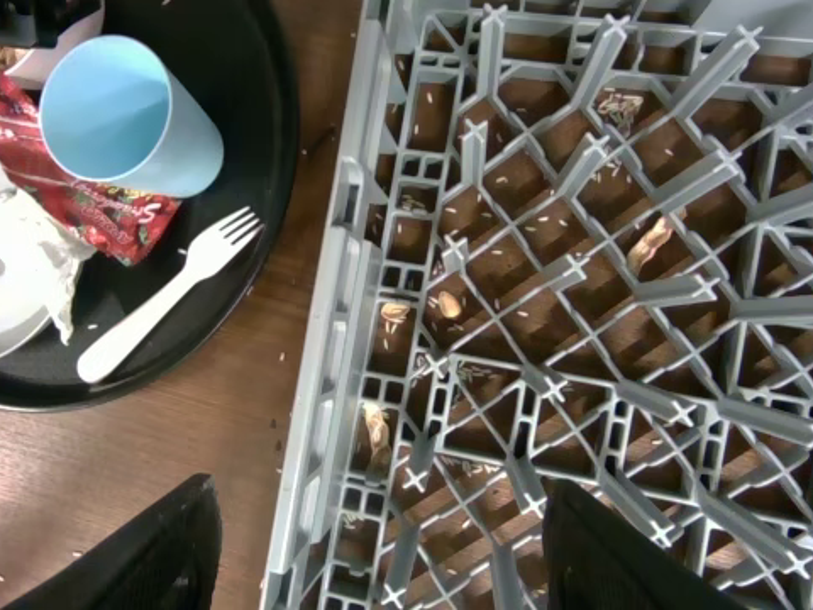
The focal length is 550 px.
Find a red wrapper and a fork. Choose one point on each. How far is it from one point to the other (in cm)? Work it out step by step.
Red wrapper: pixel (119, 217), depth ≈ 35.3 cm
Fork: pixel (226, 238), depth ≈ 35.3 cm
Offset across the image ≈ 7.1 cm
Depth offset = 35.3 - 35.3 = 0.0 cm
Straight-line distance = sqrt(offset across the image^2 + depth offset^2) = sqrt(7.1^2 + 0.0^2) = 7.1 cm
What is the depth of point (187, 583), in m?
0.08
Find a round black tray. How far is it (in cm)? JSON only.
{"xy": [217, 39], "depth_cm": 36.7}
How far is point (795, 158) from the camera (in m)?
0.30
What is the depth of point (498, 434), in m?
0.31
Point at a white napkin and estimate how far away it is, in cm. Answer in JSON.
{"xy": [22, 236], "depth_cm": 36.5}
